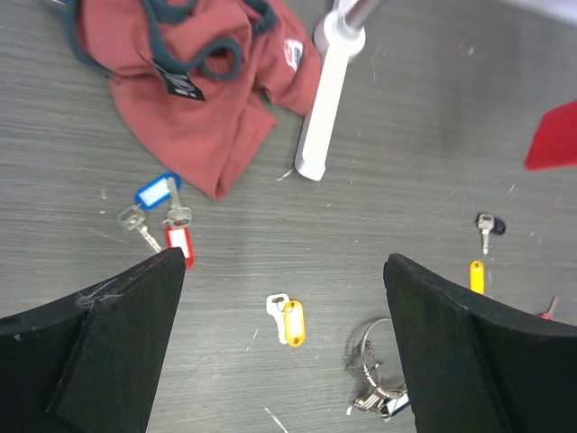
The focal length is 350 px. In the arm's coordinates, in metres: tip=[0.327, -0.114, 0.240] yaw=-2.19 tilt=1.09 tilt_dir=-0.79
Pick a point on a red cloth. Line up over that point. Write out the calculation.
Red cloth: pixel (554, 148)
Spot straight below the gripper: (217, 271)
Error right in the picture ≈ 0.284 m
Error up in the picture ≈ 0.114 m
Picture right, in the arm's axes = (cos(yaw), sin(yaw)) = (cos(-2.19), sin(-2.19)) = (-0.580, -0.814)
Picture up, in the arm's axes = (-sin(yaw), cos(yaw)) = (0.814, -0.580)
Move = error right × picture right + error up × picture up = 0.284 × (-0.580, -0.814) + 0.114 × (0.814, -0.580) = (-0.072, -0.297) m
New position = tip + move = (0.327, -0.114) + (-0.072, -0.297) = (0.255, -0.411) m
Distance to move = √((-0.072)² + (-0.297)²) = 0.306 m
Lined up already (within 0.02 m)? 0.306 ≥ 0.02, so no
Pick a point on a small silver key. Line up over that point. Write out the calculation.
Small silver key: pixel (131, 218)
Spot straight below the gripper: (217, 271)
Error right in the picture ≈ -0.086 m
Error up in the picture ≈ 0.049 m
Picture right, in the arm's axes = (cos(yaw), sin(yaw)) = (cos(-2.19), sin(-2.19)) = (-0.580, -0.814)
Picture up, in the arm's axes = (-sin(yaw), cos(yaw)) = (0.814, -0.580)
Move = error right × picture right + error up × picture up = -0.086 × (-0.580, -0.814) + 0.049 × (0.814, -0.580) = (0.090, 0.042) m
New position = tip + move = (0.327, -0.114) + (0.090, 0.042) = (0.417, -0.072) m
Distance to move = √(0.090² + 0.042²) = 0.099 m
Lined up already (within 0.02 m)? 0.099 ≥ 0.02, so no
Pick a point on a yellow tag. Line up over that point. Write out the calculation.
Yellow tag: pixel (293, 308)
Spot straight below the gripper: (217, 271)
Error right in the picture ≈ 0.081 m
Error up in the picture ≈ -0.038 m
Picture right, in the arm's axes = (cos(yaw), sin(yaw)) = (cos(-2.19), sin(-2.19)) = (-0.580, -0.814)
Picture up, in the arm's axes = (-sin(yaw), cos(yaw)) = (0.814, -0.580)
Move = error right × picture right + error up × picture up = 0.081 × (-0.580, -0.814) + (-0.038) × (0.814, -0.580) = (-0.078, -0.044) m
New position = tip + move = (0.327, -0.114) + (-0.078, -0.044) = (0.249, -0.158) m
Distance to move = √((-0.078)² + (-0.044)²) = 0.090 m
Lined up already (within 0.02 m)? 0.090 ≥ 0.02, so no
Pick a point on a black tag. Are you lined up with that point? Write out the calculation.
Black tag: pixel (178, 85)
Spot straight below the gripper: (217, 271)
Error right in the picture ≈ -0.050 m
Error up in the picture ≈ 0.152 m
Picture right, in the arm's axes = (cos(yaw), sin(yaw)) = (cos(-2.19), sin(-2.19)) = (-0.580, -0.814)
Picture up, in the arm's axes = (-sin(yaw), cos(yaw)) = (0.814, -0.580)
Move = error right × picture right + error up × picture up = -0.050 × (-0.580, -0.814) + 0.152 × (0.814, -0.580) = (0.153, -0.047) m
New position = tip + move = (0.327, -0.114) + (0.153, -0.047) = (0.480, -0.161) m
Distance to move = √(0.153² + (-0.047)²) = 0.160 m
Lined up (within 0.02 m)? 0.160 ≥ 0.02, so no
